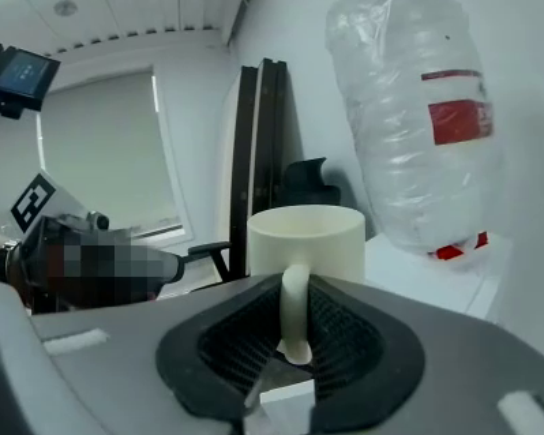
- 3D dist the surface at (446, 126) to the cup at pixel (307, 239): 9.7 in.
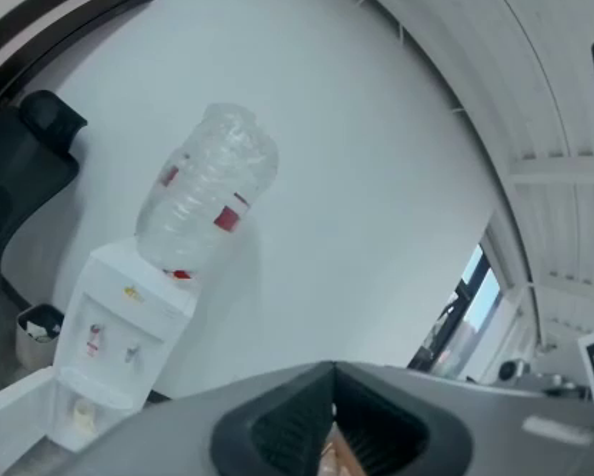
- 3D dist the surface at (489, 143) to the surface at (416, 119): 28.1 in.
